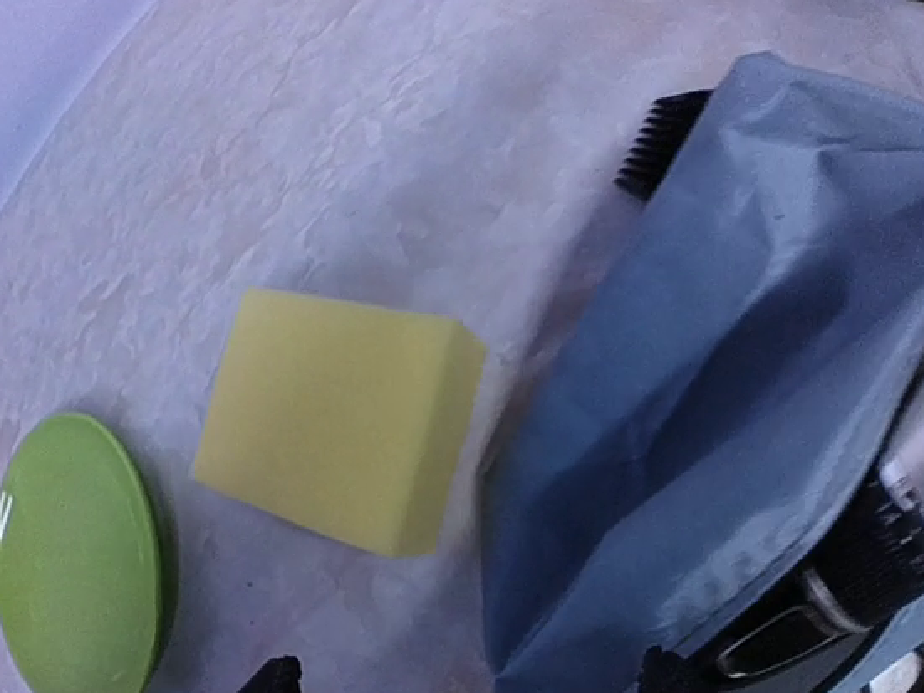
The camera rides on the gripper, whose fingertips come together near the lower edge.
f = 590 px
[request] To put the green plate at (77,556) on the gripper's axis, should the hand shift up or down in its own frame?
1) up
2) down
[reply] 2)
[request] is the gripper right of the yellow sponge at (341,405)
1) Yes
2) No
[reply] 1)
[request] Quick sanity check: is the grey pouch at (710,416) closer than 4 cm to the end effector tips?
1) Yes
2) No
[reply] 2)
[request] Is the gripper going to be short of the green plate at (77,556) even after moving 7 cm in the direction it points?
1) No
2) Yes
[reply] 2)
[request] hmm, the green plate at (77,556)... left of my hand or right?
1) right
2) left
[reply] 2)
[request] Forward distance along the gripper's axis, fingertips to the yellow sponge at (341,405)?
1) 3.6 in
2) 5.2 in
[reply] 1)
